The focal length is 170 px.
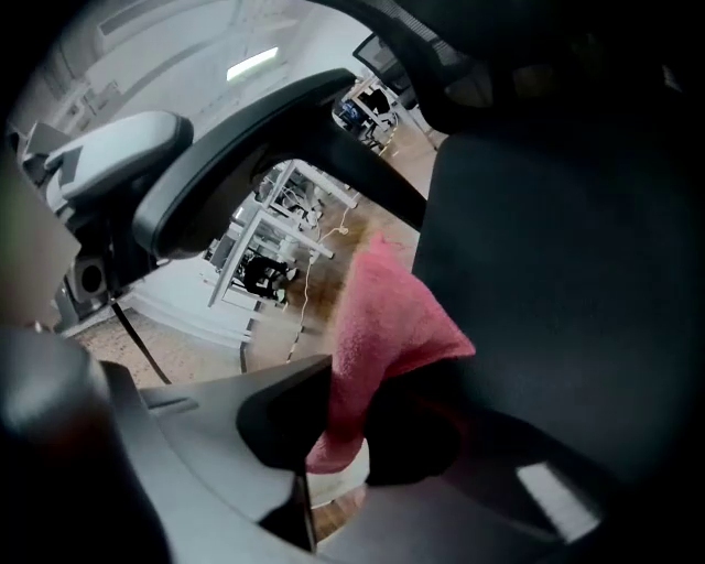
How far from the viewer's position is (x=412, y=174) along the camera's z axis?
3.555ft

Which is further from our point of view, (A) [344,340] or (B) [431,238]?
(B) [431,238]

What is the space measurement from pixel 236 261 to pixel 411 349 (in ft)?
4.23

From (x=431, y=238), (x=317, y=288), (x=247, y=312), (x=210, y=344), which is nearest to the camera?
(x=431, y=238)

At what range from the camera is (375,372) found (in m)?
0.08

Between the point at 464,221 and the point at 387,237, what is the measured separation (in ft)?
3.00

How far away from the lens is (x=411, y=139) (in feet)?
4.38

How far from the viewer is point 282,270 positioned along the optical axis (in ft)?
7.01

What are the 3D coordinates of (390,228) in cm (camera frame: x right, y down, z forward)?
(23.7, -32.4, 102.9)

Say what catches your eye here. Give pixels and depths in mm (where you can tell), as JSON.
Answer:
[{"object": "cloth", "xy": [387, 331], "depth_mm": 85}, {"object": "dark seat", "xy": [563, 274]}]

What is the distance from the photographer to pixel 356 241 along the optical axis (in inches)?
50.71

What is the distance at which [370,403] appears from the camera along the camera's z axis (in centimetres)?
8.0

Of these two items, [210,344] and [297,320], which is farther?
[210,344]

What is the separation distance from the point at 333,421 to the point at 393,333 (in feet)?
0.21

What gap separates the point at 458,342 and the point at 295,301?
5.775 feet

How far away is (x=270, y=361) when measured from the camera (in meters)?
1.63

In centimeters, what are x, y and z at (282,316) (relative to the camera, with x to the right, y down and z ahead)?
(-83.0, 44.4, 182.6)

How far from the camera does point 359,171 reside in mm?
157
